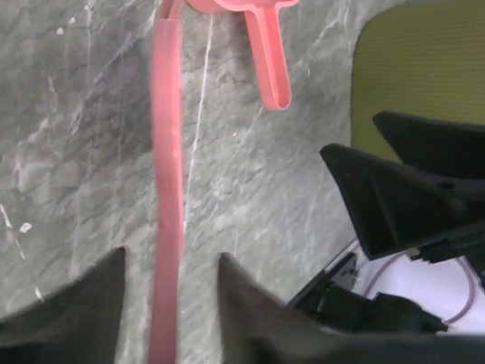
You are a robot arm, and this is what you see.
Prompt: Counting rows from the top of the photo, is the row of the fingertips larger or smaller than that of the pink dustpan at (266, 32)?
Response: The row number is larger for the fingertips.

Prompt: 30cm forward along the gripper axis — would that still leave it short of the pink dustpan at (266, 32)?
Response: No.

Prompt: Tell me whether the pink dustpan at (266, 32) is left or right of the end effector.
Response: Right for the pink dustpan at (266, 32).

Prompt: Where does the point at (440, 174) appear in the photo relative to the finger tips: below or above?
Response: In the photo, the point at (440, 174) is above the finger tips.

